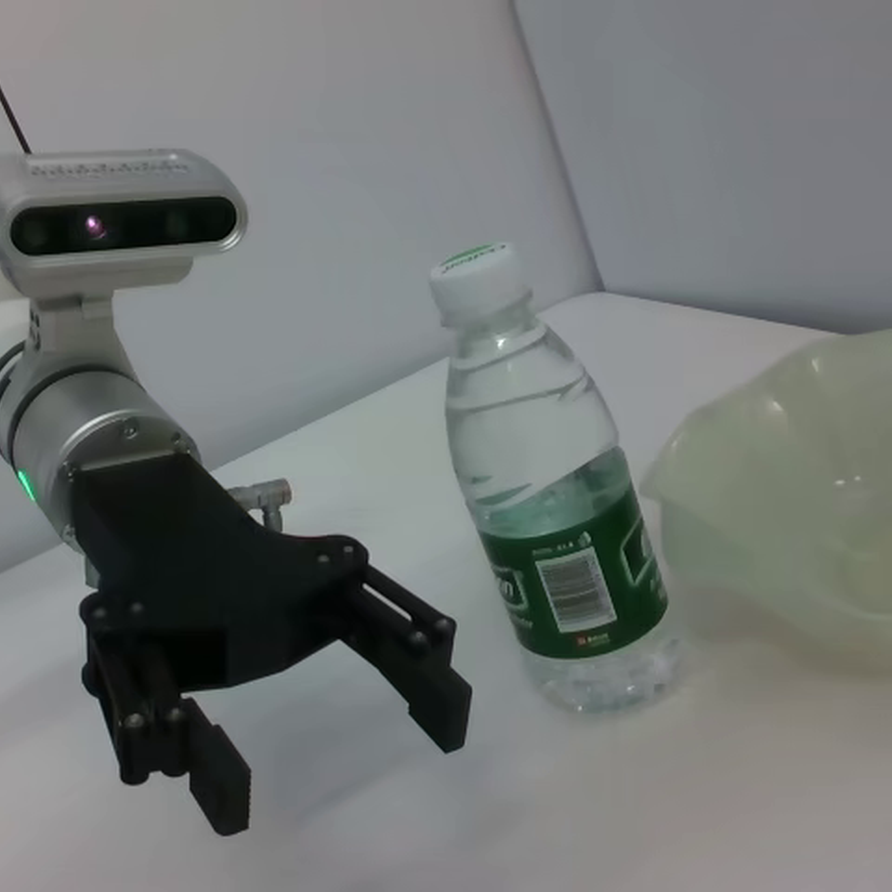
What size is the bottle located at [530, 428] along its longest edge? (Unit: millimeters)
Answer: Approx. 178 millimeters
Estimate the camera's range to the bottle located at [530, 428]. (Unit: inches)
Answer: Approx. 15 inches
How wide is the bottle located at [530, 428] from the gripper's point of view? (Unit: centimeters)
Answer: Approx. 6 centimeters
